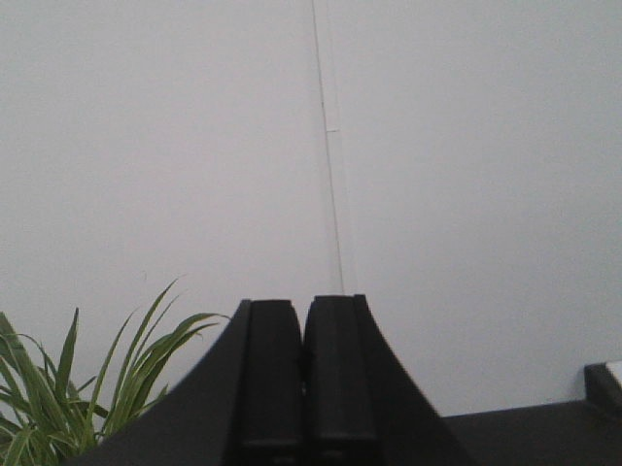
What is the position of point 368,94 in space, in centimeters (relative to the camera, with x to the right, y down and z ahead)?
(13.0, -22.3, 90.1)

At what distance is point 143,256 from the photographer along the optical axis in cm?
87.9

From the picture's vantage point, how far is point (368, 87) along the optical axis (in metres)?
0.901

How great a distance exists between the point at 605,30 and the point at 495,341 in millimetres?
637

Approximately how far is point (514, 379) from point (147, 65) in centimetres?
90.9

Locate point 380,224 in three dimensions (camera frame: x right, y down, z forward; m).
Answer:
(0.153, 0.022, 0.907)

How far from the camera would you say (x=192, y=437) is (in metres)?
0.069

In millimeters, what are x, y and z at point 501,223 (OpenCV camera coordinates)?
(385, 20, 922)

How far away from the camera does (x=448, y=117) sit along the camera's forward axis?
35.91 inches

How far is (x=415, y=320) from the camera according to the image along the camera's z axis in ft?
3.006

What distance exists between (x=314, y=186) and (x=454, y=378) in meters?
0.454

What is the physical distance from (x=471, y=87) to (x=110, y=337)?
816 millimetres

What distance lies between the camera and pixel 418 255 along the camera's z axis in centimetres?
91.3

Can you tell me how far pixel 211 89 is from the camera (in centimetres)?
88.1

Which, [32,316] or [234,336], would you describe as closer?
[234,336]

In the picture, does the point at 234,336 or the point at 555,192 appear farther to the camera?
the point at 555,192

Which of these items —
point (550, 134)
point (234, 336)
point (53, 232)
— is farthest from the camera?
point (550, 134)

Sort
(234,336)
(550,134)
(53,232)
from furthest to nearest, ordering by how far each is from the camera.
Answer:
(550,134), (53,232), (234,336)

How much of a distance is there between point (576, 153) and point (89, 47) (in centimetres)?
92.9

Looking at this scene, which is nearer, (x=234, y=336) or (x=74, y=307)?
(x=234, y=336)

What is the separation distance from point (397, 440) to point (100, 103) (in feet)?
2.989

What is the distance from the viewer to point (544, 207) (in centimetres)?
92.7

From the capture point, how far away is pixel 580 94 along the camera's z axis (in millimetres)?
929
